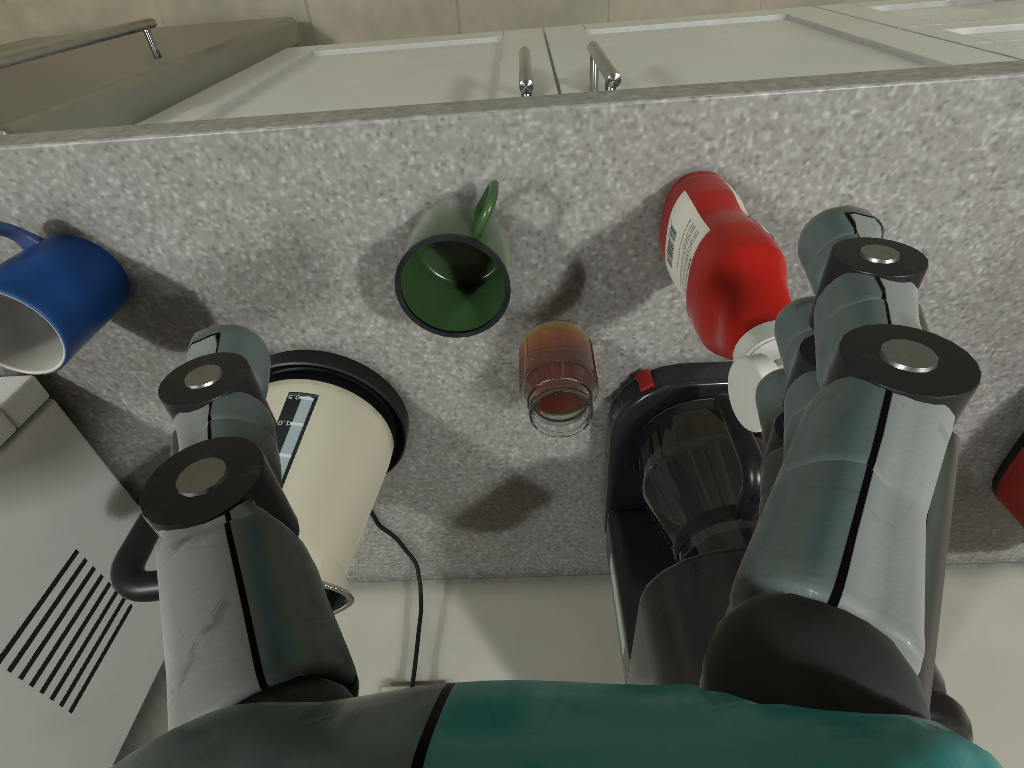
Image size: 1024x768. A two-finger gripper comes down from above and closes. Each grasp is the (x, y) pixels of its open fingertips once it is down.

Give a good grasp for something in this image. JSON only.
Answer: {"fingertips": [[393, 253], [510, 238]]}

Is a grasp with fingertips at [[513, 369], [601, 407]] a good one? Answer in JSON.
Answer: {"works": true}

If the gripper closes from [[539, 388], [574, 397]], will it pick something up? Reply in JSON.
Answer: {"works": false, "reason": "too_narrow"}

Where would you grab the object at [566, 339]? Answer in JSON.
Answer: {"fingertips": [[516, 369], [599, 405]]}

